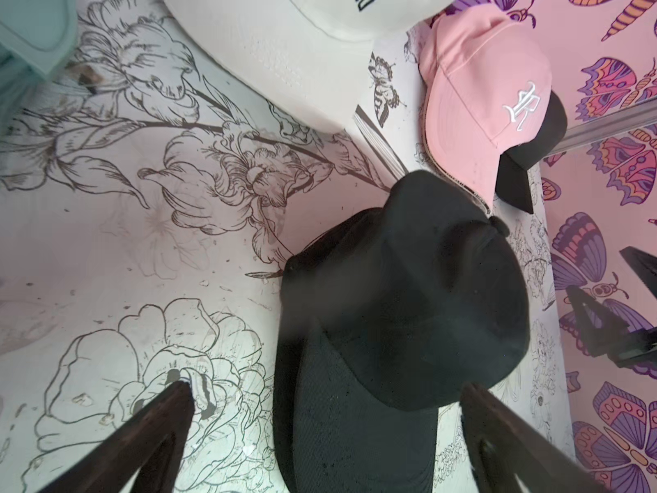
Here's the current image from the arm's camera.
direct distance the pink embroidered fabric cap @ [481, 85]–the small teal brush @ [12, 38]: 38 centimeters.
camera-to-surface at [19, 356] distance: 12 centimeters.
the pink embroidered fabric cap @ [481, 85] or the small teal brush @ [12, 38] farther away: The pink embroidered fabric cap.
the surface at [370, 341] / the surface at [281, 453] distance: 9 centimeters.
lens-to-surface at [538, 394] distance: 47 centimeters.
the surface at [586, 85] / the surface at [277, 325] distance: 73 centimeters.
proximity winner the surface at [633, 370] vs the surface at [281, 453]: The surface at [281, 453].
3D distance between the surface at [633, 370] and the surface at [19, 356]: 85 centimeters.
